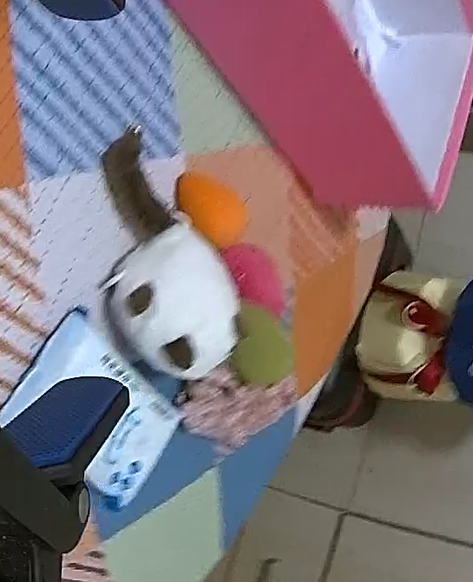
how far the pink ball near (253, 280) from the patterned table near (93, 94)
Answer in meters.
About 0.156 m
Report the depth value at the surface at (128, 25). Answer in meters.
About 0.353 m
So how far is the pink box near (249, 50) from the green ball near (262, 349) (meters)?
About 0.186 m
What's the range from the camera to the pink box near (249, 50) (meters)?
About 0.385 m
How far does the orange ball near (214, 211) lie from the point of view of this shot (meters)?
About 0.399 m
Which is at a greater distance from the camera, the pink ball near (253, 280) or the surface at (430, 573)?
The surface at (430, 573)
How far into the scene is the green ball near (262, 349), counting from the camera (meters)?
About 0.395 m
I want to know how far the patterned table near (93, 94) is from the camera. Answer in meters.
About 0.344 m
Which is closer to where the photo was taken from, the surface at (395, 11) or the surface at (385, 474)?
The surface at (395, 11)
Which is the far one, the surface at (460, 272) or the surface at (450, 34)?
The surface at (460, 272)
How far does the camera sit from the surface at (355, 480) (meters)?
About 1.093 m
